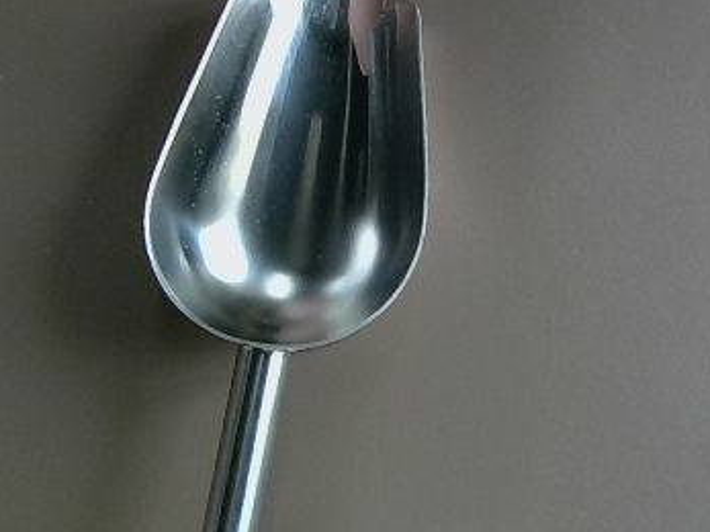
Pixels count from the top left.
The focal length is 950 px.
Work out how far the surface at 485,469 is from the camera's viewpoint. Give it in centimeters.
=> Around 36 cm
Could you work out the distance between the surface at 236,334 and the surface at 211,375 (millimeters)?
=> Around 55 mm
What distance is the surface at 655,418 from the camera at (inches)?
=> Around 14 in
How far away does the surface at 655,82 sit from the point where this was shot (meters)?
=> Around 0.36 m
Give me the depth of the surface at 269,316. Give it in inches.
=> Around 13 in
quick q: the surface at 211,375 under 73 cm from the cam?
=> Yes
